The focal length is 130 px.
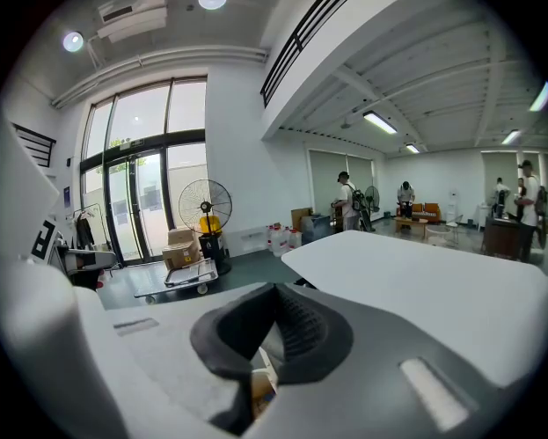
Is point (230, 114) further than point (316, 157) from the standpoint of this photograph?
No

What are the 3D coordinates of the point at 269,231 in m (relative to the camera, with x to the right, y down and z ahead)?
(-0.088, 0.244, 2.620)

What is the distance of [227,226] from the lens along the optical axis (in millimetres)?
2702

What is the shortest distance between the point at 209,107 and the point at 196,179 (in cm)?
167.7

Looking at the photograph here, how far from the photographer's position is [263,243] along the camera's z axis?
2.885 meters

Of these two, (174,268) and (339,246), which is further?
(174,268)

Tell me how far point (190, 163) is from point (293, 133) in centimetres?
258.4

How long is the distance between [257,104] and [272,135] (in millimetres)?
1058

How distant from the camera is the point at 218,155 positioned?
8.229ft

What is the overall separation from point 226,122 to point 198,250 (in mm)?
2839

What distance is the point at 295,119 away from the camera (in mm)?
2441

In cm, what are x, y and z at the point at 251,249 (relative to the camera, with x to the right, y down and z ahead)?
(-48.9, 64.0, 279.0)

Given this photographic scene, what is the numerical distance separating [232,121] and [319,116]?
6.250 ft

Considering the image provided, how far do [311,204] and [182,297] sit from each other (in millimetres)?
3332

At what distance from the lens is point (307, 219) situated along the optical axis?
303.1cm

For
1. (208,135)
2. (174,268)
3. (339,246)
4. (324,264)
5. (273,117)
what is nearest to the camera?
(324,264)

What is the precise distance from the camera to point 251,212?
286.4cm

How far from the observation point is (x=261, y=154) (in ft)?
9.269

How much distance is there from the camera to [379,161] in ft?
15.603

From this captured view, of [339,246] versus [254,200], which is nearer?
[339,246]

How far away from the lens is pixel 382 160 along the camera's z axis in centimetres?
486.3

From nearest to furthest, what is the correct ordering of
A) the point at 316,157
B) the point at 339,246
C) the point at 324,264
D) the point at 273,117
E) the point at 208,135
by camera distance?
the point at 324,264
the point at 339,246
the point at 273,117
the point at 208,135
the point at 316,157

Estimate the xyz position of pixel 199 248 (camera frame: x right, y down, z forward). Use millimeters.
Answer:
(-1689, 659, 2756)
